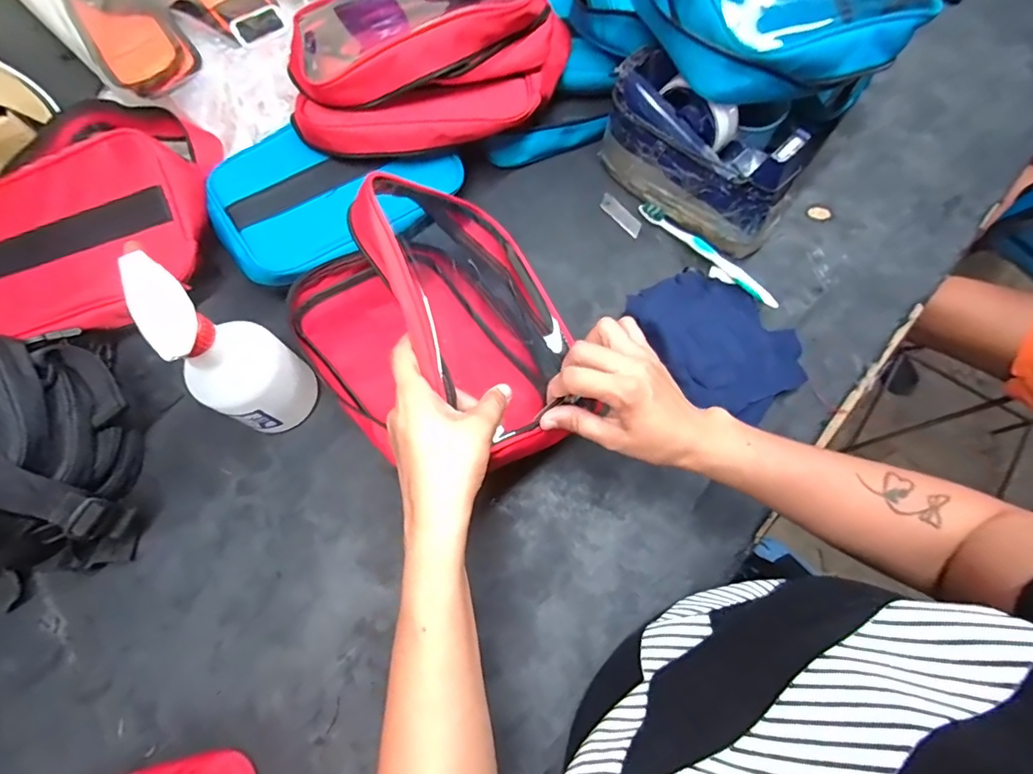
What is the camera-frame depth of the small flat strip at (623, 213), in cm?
54.5
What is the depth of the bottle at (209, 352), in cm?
39.2
